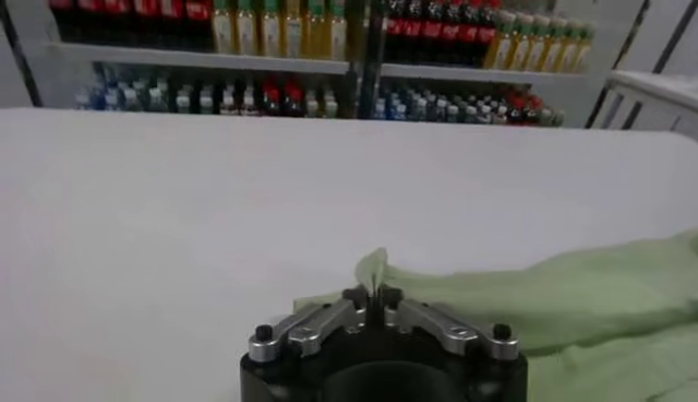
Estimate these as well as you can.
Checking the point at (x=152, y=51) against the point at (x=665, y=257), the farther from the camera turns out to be the point at (x=152, y=51).
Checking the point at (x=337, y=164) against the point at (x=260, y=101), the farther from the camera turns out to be the point at (x=260, y=101).
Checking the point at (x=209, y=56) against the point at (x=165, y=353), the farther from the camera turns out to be the point at (x=209, y=56).
